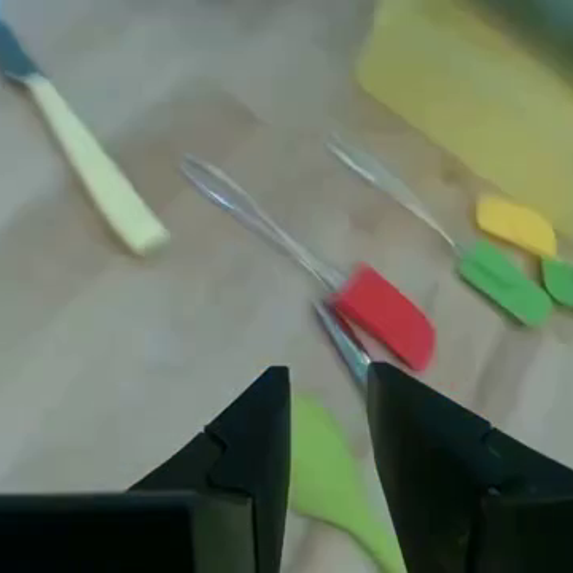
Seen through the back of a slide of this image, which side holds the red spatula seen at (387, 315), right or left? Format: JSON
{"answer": "left"}
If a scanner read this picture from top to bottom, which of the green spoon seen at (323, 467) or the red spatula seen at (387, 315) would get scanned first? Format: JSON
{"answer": "the red spatula"}
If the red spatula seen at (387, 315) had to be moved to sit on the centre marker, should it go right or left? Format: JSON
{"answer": "left"}
